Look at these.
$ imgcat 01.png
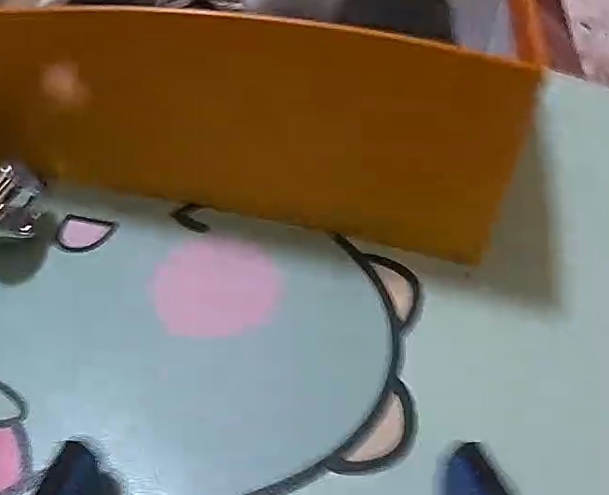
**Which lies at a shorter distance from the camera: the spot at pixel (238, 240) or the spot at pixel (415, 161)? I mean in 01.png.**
the spot at pixel (415, 161)

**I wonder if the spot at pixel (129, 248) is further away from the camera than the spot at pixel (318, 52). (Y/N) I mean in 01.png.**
Y

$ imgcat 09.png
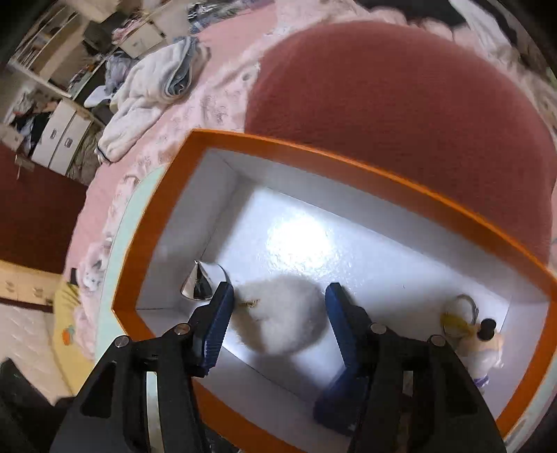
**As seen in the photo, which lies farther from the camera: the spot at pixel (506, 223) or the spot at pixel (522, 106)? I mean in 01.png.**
the spot at pixel (506, 223)

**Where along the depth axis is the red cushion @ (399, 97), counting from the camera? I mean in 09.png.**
about 81 millimetres

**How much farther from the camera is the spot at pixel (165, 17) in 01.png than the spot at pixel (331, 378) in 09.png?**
30 millimetres

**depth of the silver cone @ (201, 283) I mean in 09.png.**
about 131 millimetres

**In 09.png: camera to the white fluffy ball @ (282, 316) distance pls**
about 115 millimetres

